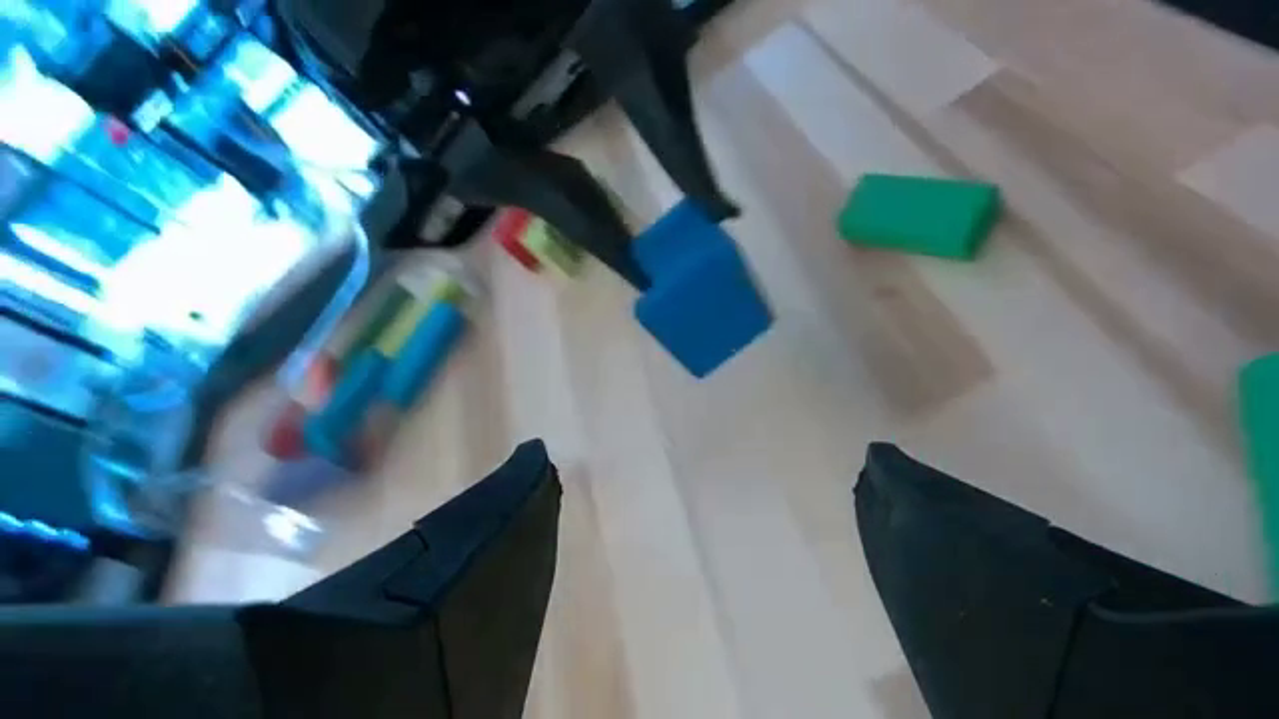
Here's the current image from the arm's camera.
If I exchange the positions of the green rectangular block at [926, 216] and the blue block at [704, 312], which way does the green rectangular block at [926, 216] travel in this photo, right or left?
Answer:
left
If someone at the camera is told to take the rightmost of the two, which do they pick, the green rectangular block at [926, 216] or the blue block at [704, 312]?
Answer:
the green rectangular block
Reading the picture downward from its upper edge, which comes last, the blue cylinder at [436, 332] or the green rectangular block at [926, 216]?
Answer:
the blue cylinder
